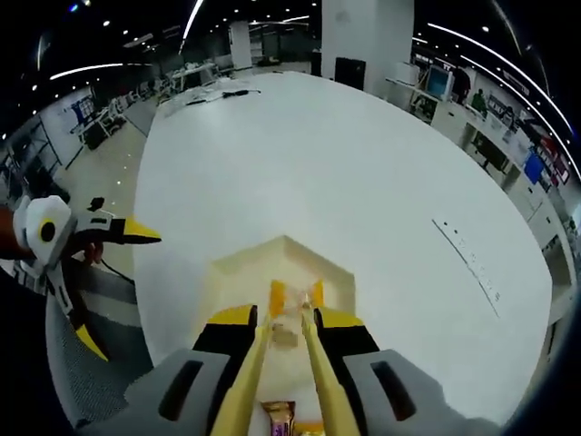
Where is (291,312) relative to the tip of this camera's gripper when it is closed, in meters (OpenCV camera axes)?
(-0.005, 0.059, 0.101)

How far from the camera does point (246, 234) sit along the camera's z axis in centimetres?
31.8

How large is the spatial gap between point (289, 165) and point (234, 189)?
13.5 cm

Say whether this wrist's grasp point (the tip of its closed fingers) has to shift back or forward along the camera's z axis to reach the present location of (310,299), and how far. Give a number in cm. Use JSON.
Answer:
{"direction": "forward", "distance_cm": 9.8}

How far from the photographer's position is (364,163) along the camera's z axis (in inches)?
17.10

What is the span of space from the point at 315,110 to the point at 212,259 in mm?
653

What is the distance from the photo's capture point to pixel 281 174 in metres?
0.41

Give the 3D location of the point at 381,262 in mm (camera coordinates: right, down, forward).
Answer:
(153, 64, 278)

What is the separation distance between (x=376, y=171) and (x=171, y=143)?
2.149 feet

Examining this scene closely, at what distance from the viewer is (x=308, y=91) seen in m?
0.83

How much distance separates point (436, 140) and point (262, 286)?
2.767ft

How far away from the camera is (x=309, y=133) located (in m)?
0.52

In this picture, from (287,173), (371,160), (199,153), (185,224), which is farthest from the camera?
(199,153)

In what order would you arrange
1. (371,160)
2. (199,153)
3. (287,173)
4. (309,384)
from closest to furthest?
(309,384) < (287,173) < (371,160) < (199,153)

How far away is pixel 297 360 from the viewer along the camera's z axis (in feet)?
0.64

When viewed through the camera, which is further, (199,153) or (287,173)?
(199,153)

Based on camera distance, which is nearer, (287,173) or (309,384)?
(309,384)

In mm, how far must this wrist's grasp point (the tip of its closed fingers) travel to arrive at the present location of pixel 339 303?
134

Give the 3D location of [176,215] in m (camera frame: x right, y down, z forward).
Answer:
(-0.225, -0.015, 0.347)

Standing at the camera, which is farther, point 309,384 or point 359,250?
point 359,250

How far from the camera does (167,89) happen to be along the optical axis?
378.4 cm

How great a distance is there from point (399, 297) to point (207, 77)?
18.571ft

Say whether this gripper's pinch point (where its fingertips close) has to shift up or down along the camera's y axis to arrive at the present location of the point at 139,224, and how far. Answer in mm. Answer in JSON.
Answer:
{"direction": "up", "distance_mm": 53}

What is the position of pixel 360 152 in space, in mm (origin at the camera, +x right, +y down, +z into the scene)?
(199, -190, 465)

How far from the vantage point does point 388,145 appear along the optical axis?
1.626 feet

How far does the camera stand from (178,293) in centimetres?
25.3

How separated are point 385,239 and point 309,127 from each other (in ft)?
1.39
